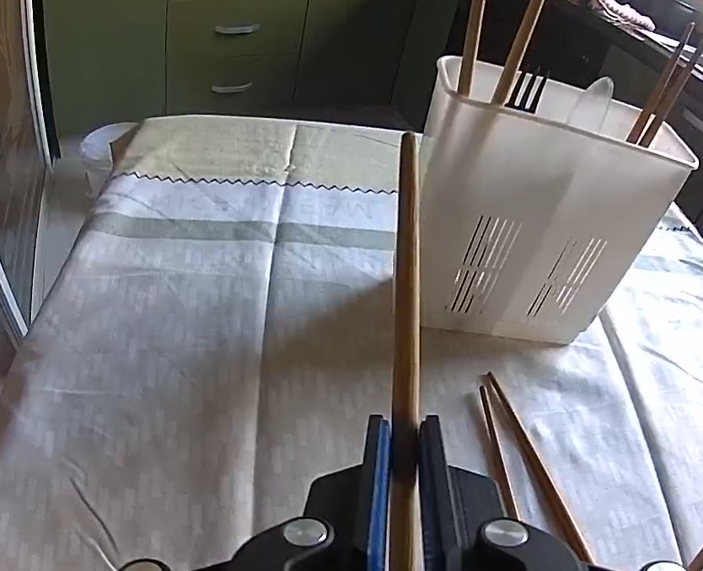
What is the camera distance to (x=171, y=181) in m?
0.41

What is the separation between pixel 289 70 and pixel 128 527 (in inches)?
69.50

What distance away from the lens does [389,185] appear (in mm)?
443

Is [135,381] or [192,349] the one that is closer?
[135,381]

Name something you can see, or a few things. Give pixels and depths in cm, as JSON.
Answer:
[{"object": "black fork", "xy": [527, 91], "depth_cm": 26.8}, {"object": "table", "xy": [203, 293], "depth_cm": 32.7}, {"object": "pale spoon", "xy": [592, 101], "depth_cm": 26.8}]

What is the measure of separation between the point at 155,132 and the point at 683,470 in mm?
519

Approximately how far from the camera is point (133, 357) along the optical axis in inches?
11.17

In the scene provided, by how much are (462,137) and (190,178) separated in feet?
0.85

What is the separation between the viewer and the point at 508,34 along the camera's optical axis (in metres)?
1.28

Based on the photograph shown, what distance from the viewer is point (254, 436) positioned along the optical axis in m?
0.26

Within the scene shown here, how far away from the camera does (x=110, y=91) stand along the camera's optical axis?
1529 mm

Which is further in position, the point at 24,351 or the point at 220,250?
the point at 220,250

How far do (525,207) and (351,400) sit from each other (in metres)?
0.14

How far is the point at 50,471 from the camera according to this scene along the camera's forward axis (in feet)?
0.74

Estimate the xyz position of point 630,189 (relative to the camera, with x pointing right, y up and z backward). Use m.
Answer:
(0.144, 0.051, -0.240)

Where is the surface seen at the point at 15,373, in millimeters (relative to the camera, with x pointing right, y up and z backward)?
(-202, -50, -260)

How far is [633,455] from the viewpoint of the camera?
0.916 feet

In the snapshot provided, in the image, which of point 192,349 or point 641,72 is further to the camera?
point 641,72
